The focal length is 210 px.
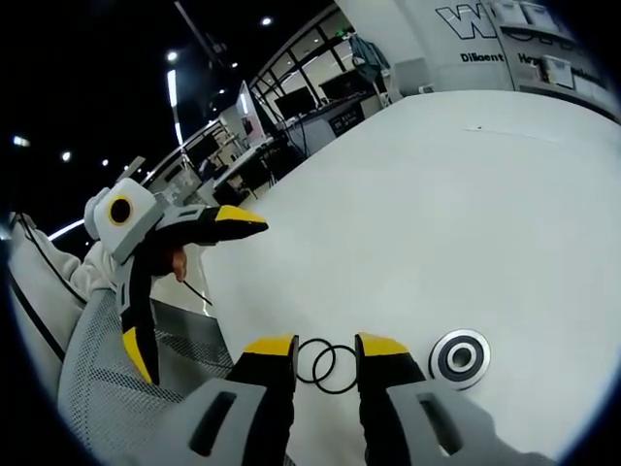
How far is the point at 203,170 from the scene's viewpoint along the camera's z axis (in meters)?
3.15

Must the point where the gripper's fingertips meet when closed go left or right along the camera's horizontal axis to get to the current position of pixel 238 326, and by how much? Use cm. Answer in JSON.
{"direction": "left", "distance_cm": 11.1}

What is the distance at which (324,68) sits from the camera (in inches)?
112.26

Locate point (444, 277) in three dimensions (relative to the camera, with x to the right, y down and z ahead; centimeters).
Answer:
(10.8, 3.4, 15.4)

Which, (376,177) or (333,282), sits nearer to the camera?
(333,282)

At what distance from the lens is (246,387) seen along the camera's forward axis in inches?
2.04

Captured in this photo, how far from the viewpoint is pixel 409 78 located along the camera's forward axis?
61.59 inches

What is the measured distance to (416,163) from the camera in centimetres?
30.7

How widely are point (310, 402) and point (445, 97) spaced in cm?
98.7

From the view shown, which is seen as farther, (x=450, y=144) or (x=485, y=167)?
(x=450, y=144)

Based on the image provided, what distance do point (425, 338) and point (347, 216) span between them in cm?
19.8

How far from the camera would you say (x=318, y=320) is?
18.8 centimetres

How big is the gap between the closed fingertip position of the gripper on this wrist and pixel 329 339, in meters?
0.05

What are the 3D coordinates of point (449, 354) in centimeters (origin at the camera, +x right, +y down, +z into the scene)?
(8.0, 7.3, 9.4)

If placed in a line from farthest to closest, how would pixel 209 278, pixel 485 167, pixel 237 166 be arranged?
pixel 237 166 > pixel 209 278 > pixel 485 167

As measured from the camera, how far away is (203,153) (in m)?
2.99

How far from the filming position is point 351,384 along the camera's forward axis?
128mm

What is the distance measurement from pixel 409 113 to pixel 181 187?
570.6 centimetres

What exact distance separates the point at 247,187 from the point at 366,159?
3.53 m

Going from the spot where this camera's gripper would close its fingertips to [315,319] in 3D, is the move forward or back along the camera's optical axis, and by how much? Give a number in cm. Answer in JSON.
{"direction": "forward", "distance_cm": 6.5}

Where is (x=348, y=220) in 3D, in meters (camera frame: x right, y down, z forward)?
(0.038, -0.024, 0.282)

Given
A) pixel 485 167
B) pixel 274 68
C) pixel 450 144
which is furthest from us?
pixel 274 68

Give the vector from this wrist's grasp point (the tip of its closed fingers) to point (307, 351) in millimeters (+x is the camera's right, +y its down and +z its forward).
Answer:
(-17, 42, 42)

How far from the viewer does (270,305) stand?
23.4 centimetres

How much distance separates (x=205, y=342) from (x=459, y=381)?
28.6 centimetres

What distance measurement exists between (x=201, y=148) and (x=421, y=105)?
11.800 ft

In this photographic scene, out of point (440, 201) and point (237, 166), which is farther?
point (237, 166)
